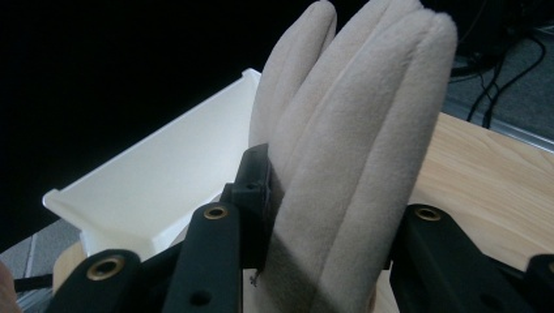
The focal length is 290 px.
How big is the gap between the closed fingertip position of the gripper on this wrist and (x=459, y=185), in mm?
302

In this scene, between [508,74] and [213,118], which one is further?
[508,74]

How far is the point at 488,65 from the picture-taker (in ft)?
4.341

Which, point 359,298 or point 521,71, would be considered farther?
point 521,71

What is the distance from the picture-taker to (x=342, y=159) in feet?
0.220

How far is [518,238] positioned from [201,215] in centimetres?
33.5

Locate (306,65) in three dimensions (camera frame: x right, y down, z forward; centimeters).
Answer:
(1.0, -3.1, 9.7)

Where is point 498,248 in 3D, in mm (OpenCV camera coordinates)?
(217, 91, 276)

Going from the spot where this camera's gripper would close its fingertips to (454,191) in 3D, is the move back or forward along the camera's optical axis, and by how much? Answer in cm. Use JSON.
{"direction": "forward", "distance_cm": 21.7}

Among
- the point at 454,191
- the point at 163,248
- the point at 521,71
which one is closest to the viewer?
the point at 454,191

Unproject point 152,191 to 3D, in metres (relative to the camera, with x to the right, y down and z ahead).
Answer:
(-0.165, 0.046, 0.375)

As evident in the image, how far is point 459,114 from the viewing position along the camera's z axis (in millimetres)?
1222

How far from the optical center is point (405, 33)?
2.40 inches

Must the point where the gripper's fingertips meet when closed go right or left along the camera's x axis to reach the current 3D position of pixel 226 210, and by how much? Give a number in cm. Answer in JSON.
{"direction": "left", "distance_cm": 2.2}

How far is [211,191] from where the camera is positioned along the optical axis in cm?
43.0

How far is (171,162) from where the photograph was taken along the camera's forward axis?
37.3 cm

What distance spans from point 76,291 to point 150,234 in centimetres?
38.7

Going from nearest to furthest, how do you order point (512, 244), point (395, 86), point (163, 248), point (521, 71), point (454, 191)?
point (395, 86) → point (512, 244) → point (454, 191) → point (163, 248) → point (521, 71)

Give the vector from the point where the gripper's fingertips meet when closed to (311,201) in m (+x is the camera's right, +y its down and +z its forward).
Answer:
(0.000, 0.005, -0.042)

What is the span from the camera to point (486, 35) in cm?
115.4

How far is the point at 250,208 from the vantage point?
0.078 meters

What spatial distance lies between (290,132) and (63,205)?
1.129ft

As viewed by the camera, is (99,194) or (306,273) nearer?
(306,273)

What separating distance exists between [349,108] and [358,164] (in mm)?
13

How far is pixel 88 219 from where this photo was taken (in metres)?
0.344

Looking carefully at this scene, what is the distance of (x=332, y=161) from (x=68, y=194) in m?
0.358

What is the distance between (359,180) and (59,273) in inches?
19.98
